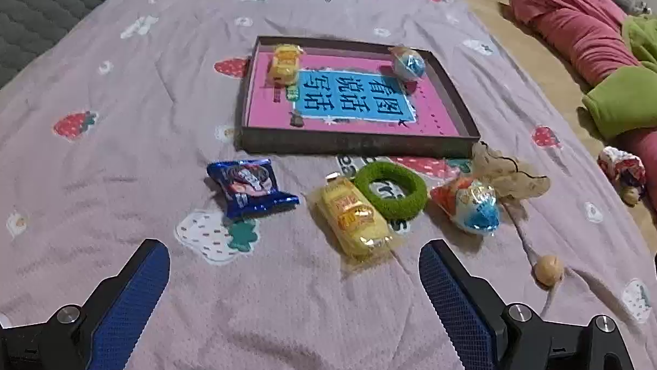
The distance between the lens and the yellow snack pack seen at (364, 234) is 28.2 centimeters.
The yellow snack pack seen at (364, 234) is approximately 4.3 centimeters in width.
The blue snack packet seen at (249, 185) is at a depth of 31.7 centimeters.
